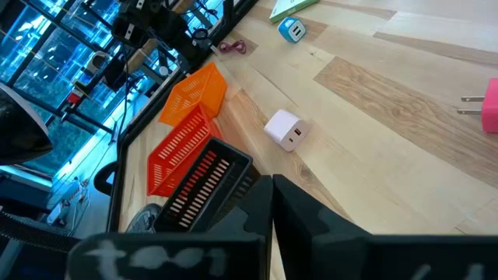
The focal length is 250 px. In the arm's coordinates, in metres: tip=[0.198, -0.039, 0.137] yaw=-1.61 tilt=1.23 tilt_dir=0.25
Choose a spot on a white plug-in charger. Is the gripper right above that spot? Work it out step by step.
White plug-in charger: at (285, 127)
Going straight down, the gripper lands at: (388, 274)
Error right in the picture: about -0.050 m
Error up in the picture: about 0.170 m
Picture right, in the arm's axes = (cos(yaw), sin(yaw)) = (cos(-1.61), sin(-1.61)) = (-0.039, -0.999)
Picture up, in the arm's axes = (-sin(yaw), cos(yaw)) = (0.999, -0.039)
Move = error right * picture right + error up * picture up = -0.050 * (-0.039, -0.999) + 0.170 * (0.999, -0.039) = (0.172, 0.043) m
Target = tip + move = (0.198, -0.039) + (0.172, 0.043) = (0.370, 0.004) m
Distance to move = sqrt(0.172^2 + 0.043^2) = 0.177 m
Lined up (within 0.02 m)? 0.177 >= 0.02, so no
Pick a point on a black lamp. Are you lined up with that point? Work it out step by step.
Black lamp: at (25, 141)
Going straight down, the gripper lands at: (388, 274)
Error right in the picture: about -0.313 m
Error up in the picture: about 0.159 m
Picture right, in the arm's axes = (cos(yaw), sin(yaw)) = (cos(-1.61), sin(-1.61)) = (-0.039, -0.999)
Picture up, in the arm's axes = (-sin(yaw), cos(yaw)) = (0.999, -0.039)
Move = error right * picture right + error up * picture up = -0.313 * (-0.039, -0.999) + 0.159 * (0.999, -0.039) = (0.171, 0.306) m
Target = tip + move = (0.198, -0.039) + (0.171, 0.306) = (0.369, 0.267) m
Distance to move = sqrt(0.171^2 + 0.306^2) = 0.351 m
Lined up (within 0.02 m)? 0.351 >= 0.02, so no
